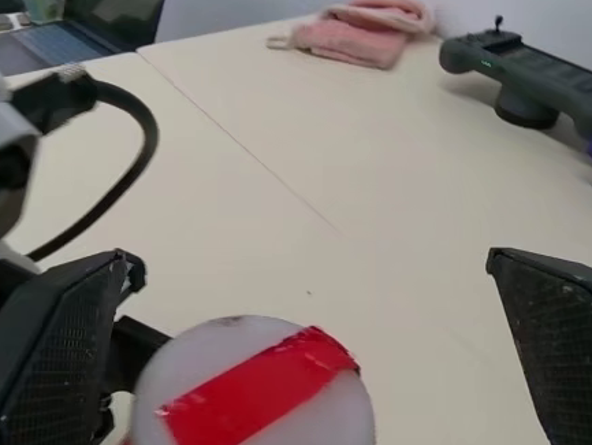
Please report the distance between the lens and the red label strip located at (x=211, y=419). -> 91mm
